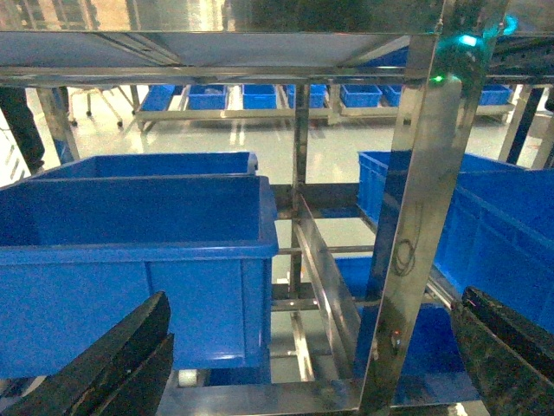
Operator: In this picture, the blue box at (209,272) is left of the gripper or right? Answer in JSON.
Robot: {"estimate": "left"}
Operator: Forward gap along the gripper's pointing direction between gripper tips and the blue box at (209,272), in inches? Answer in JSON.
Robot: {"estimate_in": 8.8}
